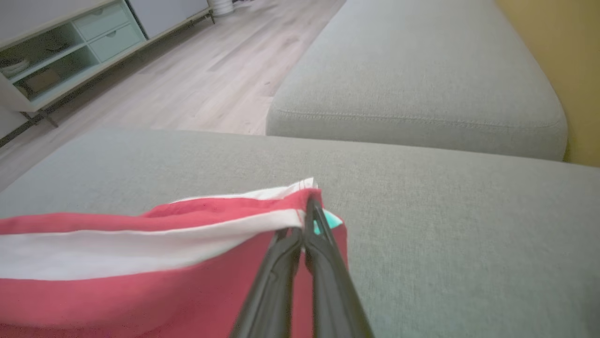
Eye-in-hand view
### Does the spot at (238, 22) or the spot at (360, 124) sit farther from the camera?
the spot at (238, 22)

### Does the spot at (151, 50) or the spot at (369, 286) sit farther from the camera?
the spot at (151, 50)

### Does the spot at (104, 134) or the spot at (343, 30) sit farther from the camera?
the spot at (343, 30)

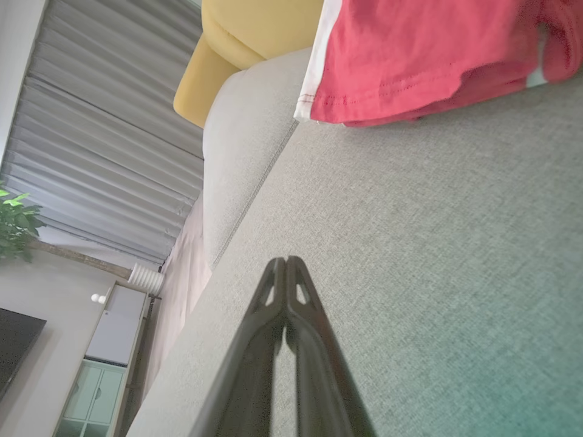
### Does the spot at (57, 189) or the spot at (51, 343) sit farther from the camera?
the spot at (57, 189)

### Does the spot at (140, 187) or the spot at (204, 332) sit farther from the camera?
the spot at (140, 187)

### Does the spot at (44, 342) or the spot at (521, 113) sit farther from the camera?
the spot at (44, 342)

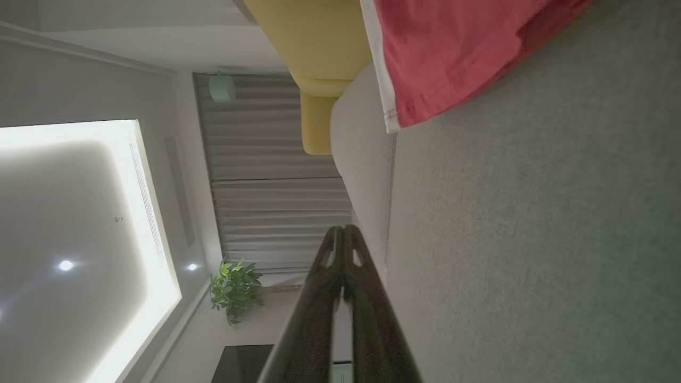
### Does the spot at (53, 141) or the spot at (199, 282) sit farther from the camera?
the spot at (199, 282)

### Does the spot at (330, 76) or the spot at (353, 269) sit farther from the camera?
the spot at (330, 76)

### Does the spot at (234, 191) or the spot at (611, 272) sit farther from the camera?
the spot at (234, 191)

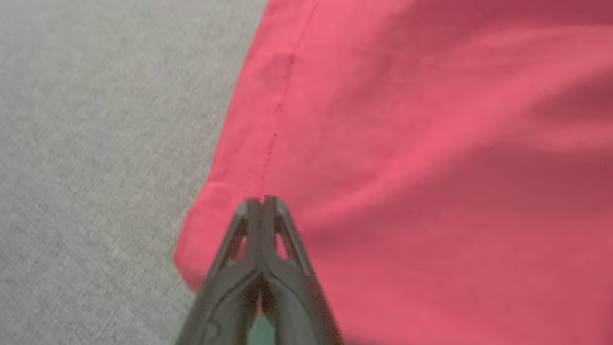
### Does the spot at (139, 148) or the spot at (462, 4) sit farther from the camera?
the spot at (139, 148)

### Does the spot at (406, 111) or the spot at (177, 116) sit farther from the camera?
the spot at (177, 116)

